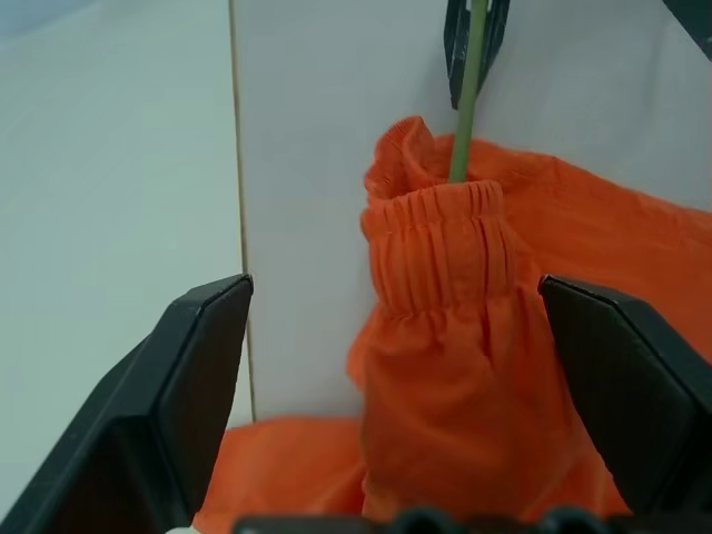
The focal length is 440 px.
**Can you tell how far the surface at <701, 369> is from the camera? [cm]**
6.4 centimeters or so.

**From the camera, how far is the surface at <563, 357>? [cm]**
Approximately 9.6 centimeters.

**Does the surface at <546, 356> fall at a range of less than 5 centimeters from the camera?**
No.

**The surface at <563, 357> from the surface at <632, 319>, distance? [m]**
Approximately 0.024 meters.

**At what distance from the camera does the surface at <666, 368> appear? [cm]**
Somewhere near 6.5 centimeters.

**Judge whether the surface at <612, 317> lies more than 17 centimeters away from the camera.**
No.

